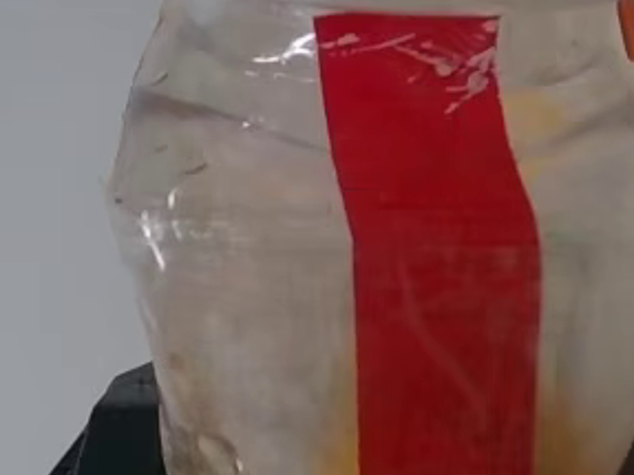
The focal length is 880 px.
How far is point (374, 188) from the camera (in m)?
0.058
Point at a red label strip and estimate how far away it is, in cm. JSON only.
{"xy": [438, 208], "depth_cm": 5.6}
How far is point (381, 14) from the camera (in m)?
0.062
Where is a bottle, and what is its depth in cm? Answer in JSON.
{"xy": [462, 414], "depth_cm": 5.9}
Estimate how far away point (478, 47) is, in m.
0.064
